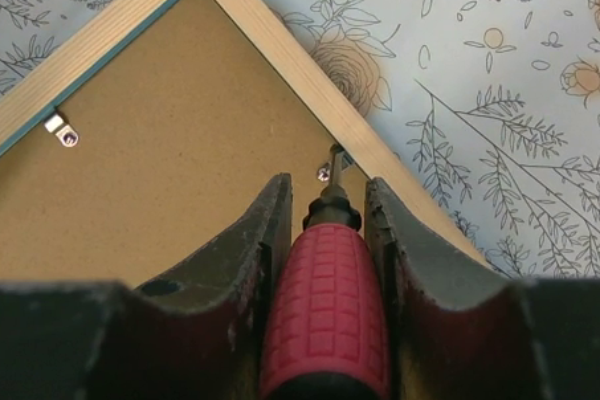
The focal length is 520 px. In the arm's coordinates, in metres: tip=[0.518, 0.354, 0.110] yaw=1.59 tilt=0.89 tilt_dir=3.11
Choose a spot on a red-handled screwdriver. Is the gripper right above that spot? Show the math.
Red-handled screwdriver: at (325, 384)
Where the gripper would land: (328, 188)
Offset right in the picture ≈ -0.004 m
Offset up in the picture ≈ -0.022 m
Picture right, in the arm's axes = (cos(yaw), sin(yaw)) = (cos(1.59), sin(1.59)) = (-0.019, 1.000)
Picture up, in the arm's axes = (-sin(yaw), cos(yaw)) = (-1.000, -0.019)
Move = offset right · picture right + offset up · picture up = -0.004 · (-0.019, 1.000) + (-0.022) · (-1.000, -0.019) = (0.022, -0.004) m
New position = tip + move = (0.518, 0.354) + (0.022, -0.004) = (0.540, 0.350) m
Distance to move = √(0.022² + (-0.004)²) = 0.022 m
Lined up (within 0.02 m)? 0.022 ≥ 0.02, so no
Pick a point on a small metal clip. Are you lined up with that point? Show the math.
Small metal clip: at (56, 125)
Where the gripper would land: (328, 188)
Offset right in the picture ≈ -0.114 m
Offset up in the picture ≈ 0.019 m
Picture right, in the arm's axes = (cos(yaw), sin(yaw)) = (cos(1.59), sin(1.59)) = (-0.019, 1.000)
Picture up, in the arm's axes = (-sin(yaw), cos(yaw)) = (-1.000, -0.019)
Move = offset right · picture right + offset up · picture up = -0.114 · (-0.019, 1.000) + 0.019 · (-1.000, -0.019) = (-0.017, -0.114) m
New position = tip + move = (0.518, 0.354) + (-0.017, -0.114) = (0.501, 0.240) m
Distance to move = √((-0.017)² + (-0.114)²) = 0.115 m
Lined up (within 0.02 m)? 0.115 ≥ 0.02, so no
